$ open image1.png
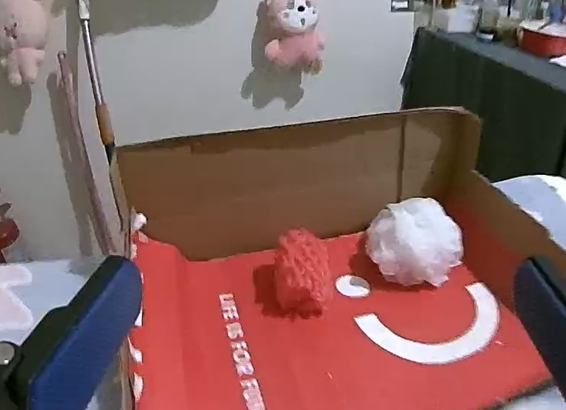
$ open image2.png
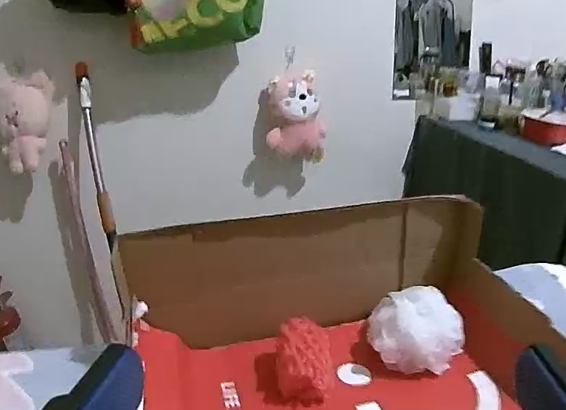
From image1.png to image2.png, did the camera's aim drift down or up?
up
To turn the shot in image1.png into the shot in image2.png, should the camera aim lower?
no
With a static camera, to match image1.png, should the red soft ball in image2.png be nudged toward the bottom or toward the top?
toward the top
